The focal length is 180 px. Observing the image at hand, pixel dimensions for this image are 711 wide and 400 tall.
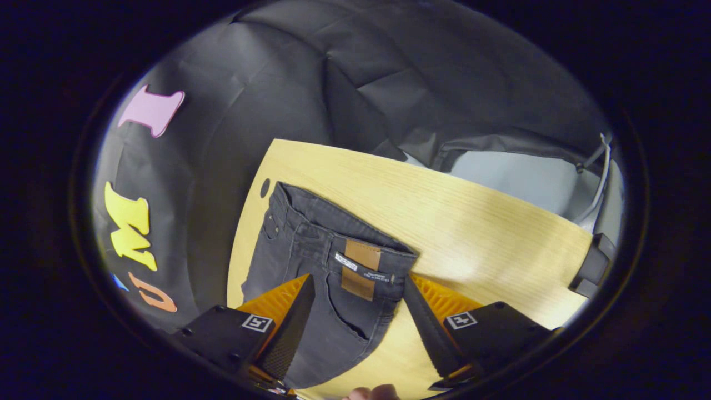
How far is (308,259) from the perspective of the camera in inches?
8.55

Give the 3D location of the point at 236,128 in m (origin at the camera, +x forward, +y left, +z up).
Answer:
(0.365, 0.329, 0.238)

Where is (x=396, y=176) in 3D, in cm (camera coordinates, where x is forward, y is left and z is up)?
(18.7, -4.4, 3.4)

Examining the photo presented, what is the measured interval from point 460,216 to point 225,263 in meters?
0.76

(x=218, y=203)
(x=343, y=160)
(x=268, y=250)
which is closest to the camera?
(x=343, y=160)

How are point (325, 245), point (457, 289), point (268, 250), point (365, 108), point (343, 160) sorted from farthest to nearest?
point (365, 108) > point (268, 250) > point (343, 160) > point (325, 245) > point (457, 289)

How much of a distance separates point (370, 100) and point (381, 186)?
59.8 cm

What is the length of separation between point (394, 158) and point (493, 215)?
2.992 ft

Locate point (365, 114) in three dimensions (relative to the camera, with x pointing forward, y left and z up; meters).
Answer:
(0.652, -0.036, 0.421)

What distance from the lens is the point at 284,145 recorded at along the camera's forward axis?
0.40 m

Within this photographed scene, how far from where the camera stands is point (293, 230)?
0.24 metres

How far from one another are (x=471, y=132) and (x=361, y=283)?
0.87m

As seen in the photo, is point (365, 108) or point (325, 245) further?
point (365, 108)

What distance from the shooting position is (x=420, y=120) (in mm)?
686

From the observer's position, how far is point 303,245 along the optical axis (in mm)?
226

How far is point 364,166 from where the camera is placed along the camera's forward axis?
218 millimetres

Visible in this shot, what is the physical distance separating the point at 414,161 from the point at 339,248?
3.058ft

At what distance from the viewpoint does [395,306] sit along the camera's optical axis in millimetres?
141

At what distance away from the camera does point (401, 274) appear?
14.4 cm

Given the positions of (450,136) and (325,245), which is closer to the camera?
(325,245)

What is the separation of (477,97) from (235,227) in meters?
1.07

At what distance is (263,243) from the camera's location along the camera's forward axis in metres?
0.32

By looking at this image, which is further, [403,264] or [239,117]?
[239,117]
